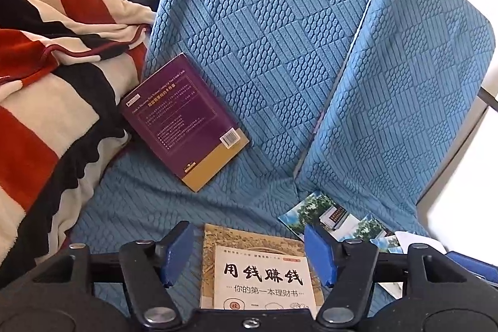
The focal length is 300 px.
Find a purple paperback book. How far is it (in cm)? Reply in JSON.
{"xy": [174, 111], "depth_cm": 55.7}
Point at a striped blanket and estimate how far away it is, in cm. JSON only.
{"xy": [36, 52], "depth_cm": 35.4}
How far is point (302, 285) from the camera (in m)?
0.437
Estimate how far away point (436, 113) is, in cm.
61.3
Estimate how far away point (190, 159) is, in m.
0.574
